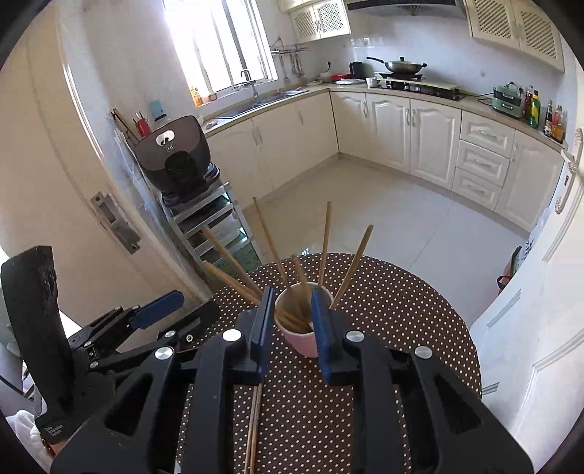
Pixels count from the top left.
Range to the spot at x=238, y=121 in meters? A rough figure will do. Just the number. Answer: 1.4
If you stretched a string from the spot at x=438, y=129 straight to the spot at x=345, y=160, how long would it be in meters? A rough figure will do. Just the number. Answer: 1.0
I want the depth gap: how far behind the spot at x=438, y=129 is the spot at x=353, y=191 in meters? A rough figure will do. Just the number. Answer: 0.5
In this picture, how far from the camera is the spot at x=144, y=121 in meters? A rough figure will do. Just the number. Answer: 1.1
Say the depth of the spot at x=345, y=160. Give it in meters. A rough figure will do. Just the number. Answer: 2.1
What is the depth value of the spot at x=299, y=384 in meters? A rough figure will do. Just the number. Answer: 0.3
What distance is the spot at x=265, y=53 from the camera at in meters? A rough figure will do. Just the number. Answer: 1.7
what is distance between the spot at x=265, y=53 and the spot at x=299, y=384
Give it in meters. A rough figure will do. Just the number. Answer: 2.6
